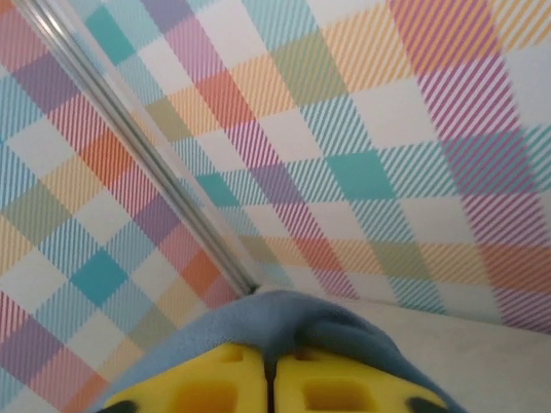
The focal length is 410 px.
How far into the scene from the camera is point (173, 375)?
71 mm

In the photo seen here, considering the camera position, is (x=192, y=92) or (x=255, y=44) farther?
(x=192, y=92)

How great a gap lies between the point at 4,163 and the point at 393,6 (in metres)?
0.670

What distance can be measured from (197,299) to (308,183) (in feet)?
1.544

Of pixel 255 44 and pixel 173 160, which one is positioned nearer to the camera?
pixel 255 44

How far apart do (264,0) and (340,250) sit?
449 mm

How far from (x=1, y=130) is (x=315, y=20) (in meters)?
0.576

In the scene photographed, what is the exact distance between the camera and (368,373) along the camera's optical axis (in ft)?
0.234

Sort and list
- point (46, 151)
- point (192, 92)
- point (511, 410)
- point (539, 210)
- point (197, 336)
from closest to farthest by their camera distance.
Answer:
point (197, 336) < point (539, 210) < point (511, 410) < point (192, 92) < point (46, 151)

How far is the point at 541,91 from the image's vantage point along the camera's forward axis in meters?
0.400

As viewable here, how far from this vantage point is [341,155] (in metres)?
0.597

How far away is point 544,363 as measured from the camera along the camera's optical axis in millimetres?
565

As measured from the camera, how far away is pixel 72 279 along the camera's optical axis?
769 mm

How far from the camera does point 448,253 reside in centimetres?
61.5

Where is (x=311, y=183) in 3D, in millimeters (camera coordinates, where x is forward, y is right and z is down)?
(677, 60, -39)

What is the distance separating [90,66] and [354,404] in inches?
33.73

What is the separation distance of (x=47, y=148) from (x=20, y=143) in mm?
47

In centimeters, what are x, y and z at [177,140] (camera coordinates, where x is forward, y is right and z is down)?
(80.5, -19.7, -13.3)

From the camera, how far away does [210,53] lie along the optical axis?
1.961ft

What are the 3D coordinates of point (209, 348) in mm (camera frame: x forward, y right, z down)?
(84, -14, 30)

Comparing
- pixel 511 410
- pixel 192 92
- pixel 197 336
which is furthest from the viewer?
pixel 192 92

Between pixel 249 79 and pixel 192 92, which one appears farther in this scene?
pixel 192 92

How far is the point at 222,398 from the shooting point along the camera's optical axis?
7.1 cm
